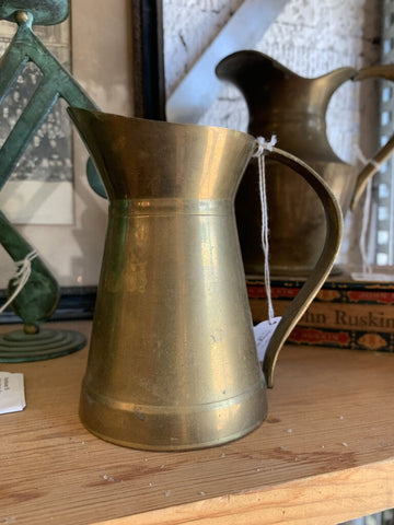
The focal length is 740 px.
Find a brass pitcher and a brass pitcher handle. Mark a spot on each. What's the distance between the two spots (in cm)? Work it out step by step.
Brass pitcher: at (177, 286), depth ≈ 28.1 cm
Brass pitcher handle: at (320, 266), depth ≈ 30.4 cm
Offset across the image ≈ 5.8 cm
Depth offset = 30.4 - 28.1 = 2.3 cm
Total distance = √(offset across the image² + depth offset²) = √(5.8² + 2.3²) = 6.2 cm
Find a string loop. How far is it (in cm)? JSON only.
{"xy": [264, 216], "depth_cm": 31.0}
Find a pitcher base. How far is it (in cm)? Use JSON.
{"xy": [174, 422], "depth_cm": 27.5}
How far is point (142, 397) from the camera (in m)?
0.28
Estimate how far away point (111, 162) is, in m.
0.28
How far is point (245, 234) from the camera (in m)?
0.43
